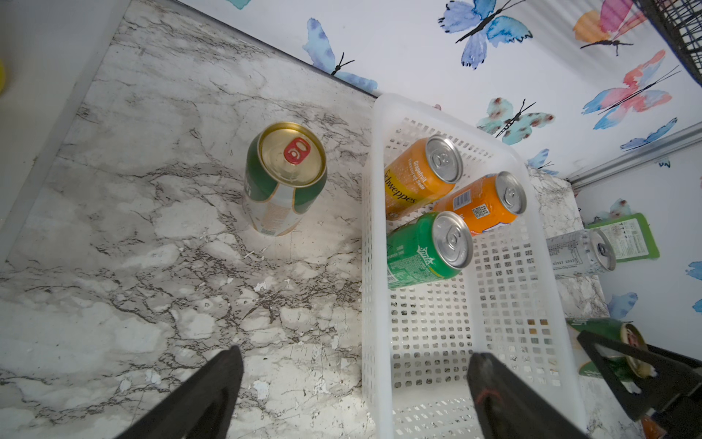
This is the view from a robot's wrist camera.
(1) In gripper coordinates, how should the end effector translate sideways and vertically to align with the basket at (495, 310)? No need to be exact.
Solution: 8in to the right, 7in down
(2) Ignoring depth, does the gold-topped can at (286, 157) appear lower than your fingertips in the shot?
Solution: no
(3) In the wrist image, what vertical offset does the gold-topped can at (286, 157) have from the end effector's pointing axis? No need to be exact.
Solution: 2in up
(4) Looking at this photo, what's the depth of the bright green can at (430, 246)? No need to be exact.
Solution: about 9in
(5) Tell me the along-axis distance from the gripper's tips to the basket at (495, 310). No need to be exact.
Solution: about 8in
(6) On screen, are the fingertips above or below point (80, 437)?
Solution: above
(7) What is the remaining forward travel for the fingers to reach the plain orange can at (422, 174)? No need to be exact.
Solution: about 7in
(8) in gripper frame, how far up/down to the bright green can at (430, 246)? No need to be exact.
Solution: 1in down
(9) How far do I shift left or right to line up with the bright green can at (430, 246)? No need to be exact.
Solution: 3in to the right
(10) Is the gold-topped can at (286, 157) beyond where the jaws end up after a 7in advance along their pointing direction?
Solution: no
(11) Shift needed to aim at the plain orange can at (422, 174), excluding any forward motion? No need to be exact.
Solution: 3in to the right, 1in up
